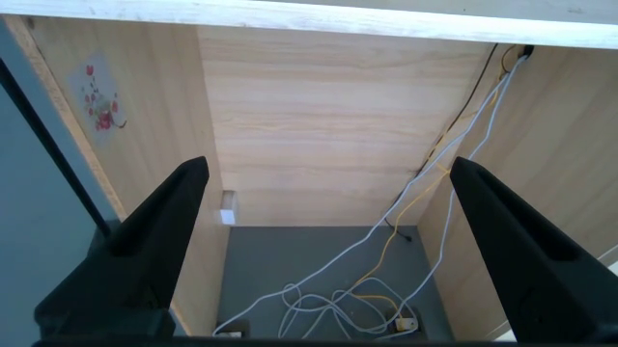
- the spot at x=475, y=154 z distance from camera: 100.9 cm
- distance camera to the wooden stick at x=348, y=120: Can't see any wooden stick
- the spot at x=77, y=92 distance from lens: 33.3 cm
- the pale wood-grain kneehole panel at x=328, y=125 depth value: 97.2 cm
